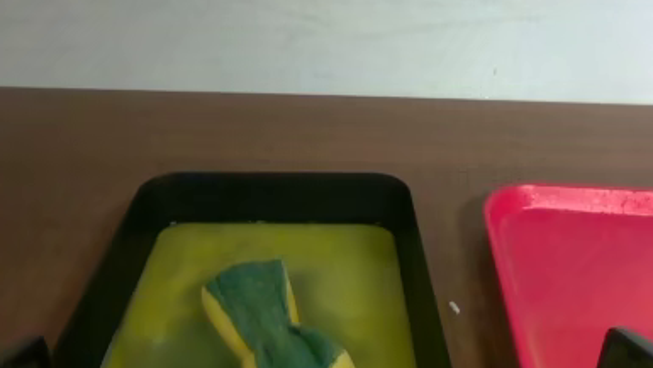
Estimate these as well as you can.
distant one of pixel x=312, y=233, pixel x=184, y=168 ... pixel x=184, y=168
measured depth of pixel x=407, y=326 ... 12.8 inches
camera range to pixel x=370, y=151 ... 20.1 inches
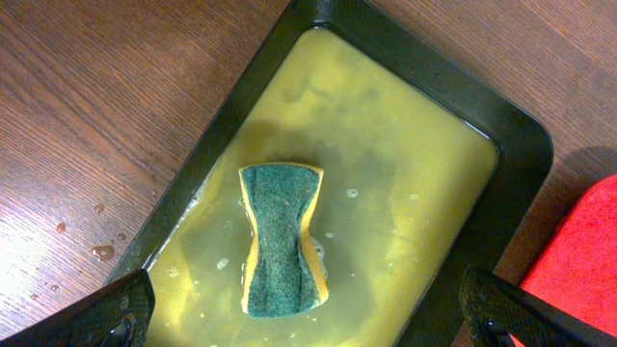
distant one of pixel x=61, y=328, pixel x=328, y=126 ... pixel x=328, y=126
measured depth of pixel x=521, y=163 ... 8.3 inches
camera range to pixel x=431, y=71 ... 8.3 inches
